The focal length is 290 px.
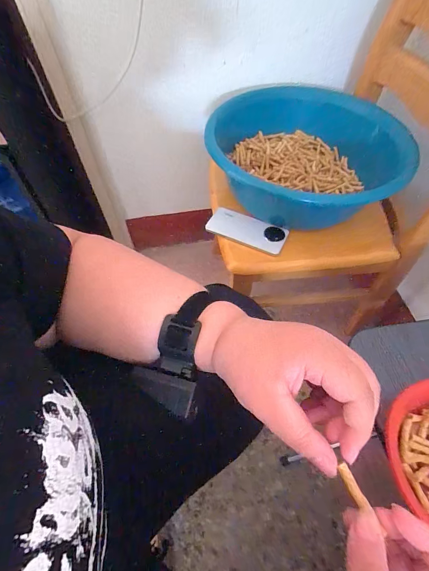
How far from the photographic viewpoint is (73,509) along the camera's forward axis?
165mm

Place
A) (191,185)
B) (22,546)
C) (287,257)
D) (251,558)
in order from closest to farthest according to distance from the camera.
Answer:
(22,546) < (287,257) < (251,558) < (191,185)

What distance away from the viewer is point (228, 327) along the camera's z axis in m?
0.258

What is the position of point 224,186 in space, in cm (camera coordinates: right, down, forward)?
(3.3, -32.1, 95.3)

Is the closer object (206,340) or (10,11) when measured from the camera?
(206,340)

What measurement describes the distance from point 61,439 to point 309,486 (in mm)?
731

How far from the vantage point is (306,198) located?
49.1 centimetres

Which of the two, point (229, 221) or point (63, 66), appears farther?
point (63, 66)

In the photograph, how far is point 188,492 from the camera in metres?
0.405

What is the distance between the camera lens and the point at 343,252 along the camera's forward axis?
587mm

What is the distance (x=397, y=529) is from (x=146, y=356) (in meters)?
0.224

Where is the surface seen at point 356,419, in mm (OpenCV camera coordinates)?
(98, 93, 203)

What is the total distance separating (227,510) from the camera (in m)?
0.695

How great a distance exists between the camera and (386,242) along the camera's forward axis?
23.27 inches

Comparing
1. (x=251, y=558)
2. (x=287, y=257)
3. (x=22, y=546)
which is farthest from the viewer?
(x=251, y=558)

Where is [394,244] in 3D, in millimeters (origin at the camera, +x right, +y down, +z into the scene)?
(361, -83, 591)

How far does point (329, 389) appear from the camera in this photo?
0.211 m

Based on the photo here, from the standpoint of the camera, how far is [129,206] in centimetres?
100.9

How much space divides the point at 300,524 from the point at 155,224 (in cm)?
95.6

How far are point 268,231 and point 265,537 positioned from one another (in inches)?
27.10

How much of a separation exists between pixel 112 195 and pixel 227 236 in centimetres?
55.7

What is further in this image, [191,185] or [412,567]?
[191,185]

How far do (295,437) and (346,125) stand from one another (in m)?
0.701
